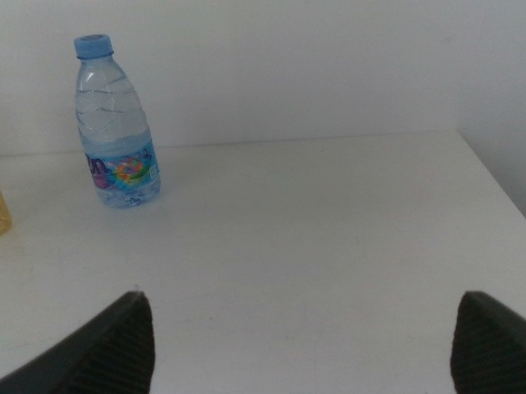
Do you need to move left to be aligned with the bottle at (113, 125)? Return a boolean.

True

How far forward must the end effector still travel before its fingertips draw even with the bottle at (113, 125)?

368 mm

